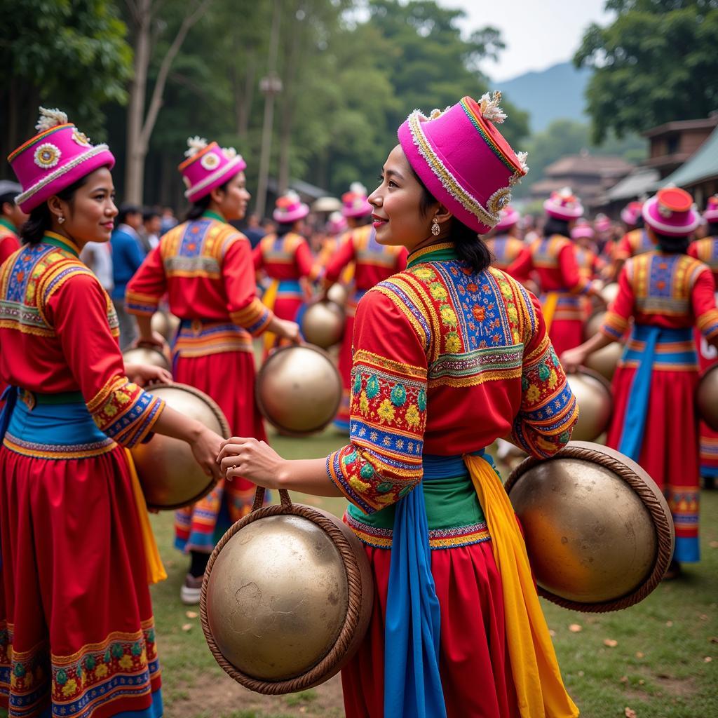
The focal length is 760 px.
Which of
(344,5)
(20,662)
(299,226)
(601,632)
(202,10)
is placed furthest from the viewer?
(344,5)

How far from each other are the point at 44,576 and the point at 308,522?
49.3 inches

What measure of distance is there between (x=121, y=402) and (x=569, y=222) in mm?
5959

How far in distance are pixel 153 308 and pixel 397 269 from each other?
3458 mm

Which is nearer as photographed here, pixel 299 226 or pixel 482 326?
pixel 482 326

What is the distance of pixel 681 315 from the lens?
4.53 m

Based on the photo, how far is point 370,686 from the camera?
6.78 ft

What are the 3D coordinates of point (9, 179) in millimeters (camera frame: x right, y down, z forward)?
(-6383, -3272, 13914)

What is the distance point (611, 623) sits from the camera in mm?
4090

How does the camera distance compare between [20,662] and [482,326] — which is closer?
[482,326]

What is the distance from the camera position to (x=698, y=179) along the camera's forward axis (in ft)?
63.4

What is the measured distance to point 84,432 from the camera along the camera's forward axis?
2719mm

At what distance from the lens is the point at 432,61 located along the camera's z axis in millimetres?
59469

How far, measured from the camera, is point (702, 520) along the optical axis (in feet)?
18.8

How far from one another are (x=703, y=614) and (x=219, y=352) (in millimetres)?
3109

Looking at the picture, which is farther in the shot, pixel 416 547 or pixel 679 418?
pixel 679 418

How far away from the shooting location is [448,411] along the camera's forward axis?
6.53 ft

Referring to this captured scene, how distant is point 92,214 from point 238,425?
2.03m

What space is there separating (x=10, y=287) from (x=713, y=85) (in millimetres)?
35459

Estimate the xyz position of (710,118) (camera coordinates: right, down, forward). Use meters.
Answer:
(13.78, -9.41, 29.86)

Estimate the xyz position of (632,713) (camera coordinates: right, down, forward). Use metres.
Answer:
(1.17, 1.51, 3.25)

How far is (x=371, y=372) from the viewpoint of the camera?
6.06 ft

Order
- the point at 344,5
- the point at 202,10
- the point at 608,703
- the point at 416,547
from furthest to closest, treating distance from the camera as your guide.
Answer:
1. the point at 344,5
2. the point at 202,10
3. the point at 608,703
4. the point at 416,547
